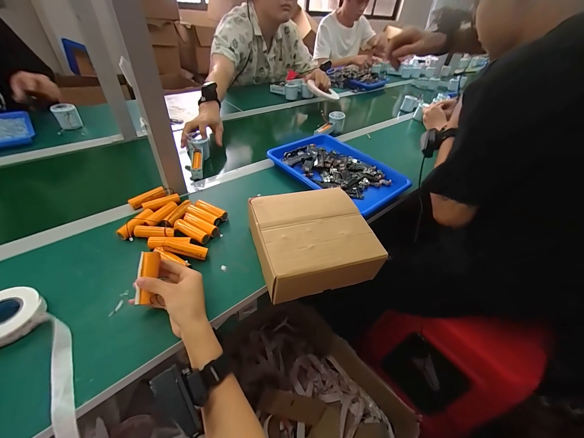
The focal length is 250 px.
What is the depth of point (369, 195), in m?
0.67
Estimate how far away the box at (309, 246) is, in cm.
44.4
